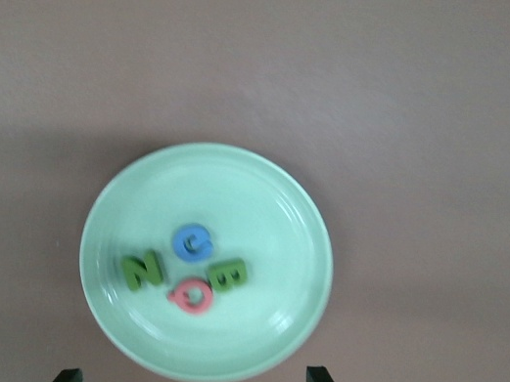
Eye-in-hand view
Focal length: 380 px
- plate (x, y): x=297, y=322
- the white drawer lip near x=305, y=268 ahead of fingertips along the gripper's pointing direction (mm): white drawer lip not visible
